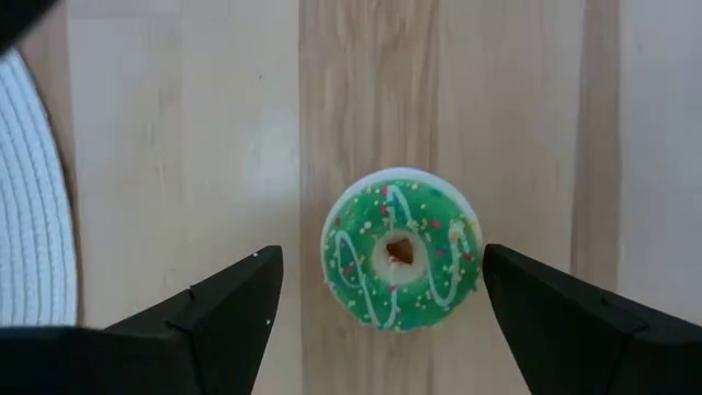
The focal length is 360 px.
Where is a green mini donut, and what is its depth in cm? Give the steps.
Position in the image: (400, 234)
Edge pixels: (342, 303), (460, 193)
Size in pixels = √((460 - 342)² + (303 - 193)²) = 161 px
Physical size ≈ 4.8 cm
Depth = focal length × physical size / size in pixels = 360 × 4.8 / 161 = 10.7 cm
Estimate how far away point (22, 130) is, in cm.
12.9
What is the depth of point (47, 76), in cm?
12.9
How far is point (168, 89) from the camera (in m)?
0.124
